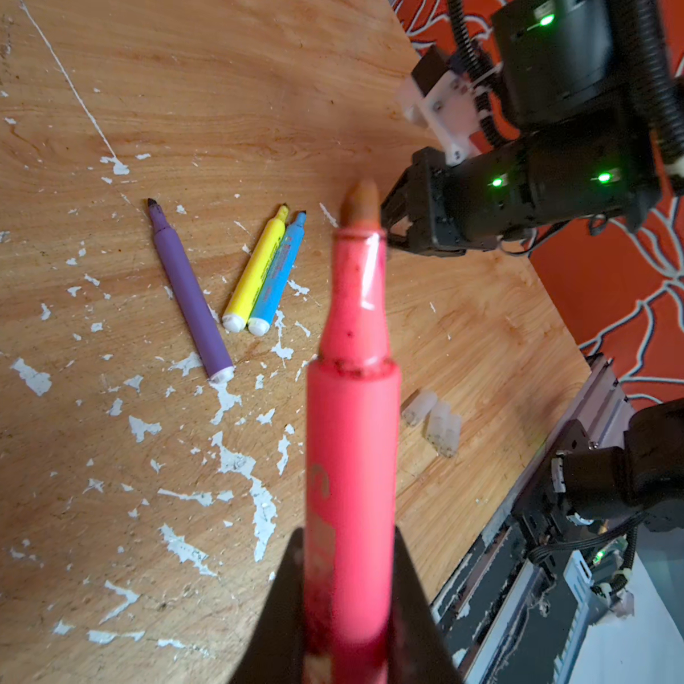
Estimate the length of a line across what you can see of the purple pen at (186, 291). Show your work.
Real size: about 12.3 cm
Endpoints: (148, 199), (225, 381)
Apparent size = sqrt((225 - 148)^2 + (381 - 199)^2) = 198 px
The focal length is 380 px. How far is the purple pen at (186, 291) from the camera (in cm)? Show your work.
Distance = focal length * real size / apparent size = 380 * 12.3 / 198 = 23.6 cm
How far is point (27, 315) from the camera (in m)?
0.197
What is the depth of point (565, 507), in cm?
39.1
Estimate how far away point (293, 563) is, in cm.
7.9
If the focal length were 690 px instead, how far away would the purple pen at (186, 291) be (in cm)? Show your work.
Distance = focal length * real size / apparent size = 690 * 12.3 / 198 = 42.9 cm
